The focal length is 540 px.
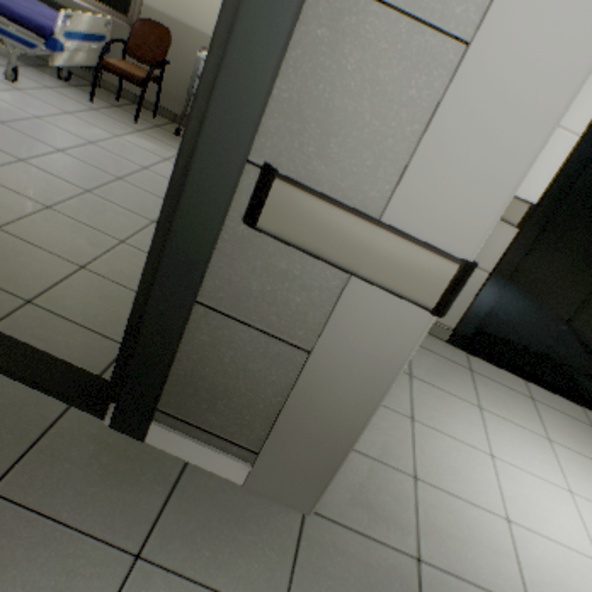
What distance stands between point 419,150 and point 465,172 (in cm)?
14

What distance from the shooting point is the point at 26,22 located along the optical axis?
5040 mm

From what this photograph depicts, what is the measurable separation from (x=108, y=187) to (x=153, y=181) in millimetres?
587

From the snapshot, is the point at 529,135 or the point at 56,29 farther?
the point at 56,29

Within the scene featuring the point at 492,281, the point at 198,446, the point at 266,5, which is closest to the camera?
the point at 266,5

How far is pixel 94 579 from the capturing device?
1.50m

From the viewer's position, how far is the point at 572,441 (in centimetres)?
359

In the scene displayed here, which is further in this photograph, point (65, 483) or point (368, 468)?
point (368, 468)

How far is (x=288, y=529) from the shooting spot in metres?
1.95

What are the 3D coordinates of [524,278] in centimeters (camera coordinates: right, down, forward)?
(167, -11, 404)

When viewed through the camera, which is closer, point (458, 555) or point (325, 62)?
point (325, 62)

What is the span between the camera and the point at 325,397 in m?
1.84

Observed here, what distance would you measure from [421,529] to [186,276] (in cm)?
147

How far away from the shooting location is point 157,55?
609 centimetres

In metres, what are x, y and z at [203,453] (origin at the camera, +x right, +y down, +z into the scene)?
(-0.36, 0.61, 2.03)

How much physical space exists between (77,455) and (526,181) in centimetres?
321

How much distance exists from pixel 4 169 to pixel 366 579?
336cm

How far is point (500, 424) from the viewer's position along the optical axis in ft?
11.1

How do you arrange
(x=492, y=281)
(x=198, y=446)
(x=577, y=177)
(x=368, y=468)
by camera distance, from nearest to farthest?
1. (x=198, y=446)
2. (x=368, y=468)
3. (x=577, y=177)
4. (x=492, y=281)

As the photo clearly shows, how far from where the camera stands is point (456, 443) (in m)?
2.97

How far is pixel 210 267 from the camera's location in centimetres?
176

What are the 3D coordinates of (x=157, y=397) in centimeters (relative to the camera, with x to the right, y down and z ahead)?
(-51, 38, 195)

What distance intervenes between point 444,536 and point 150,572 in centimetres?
130
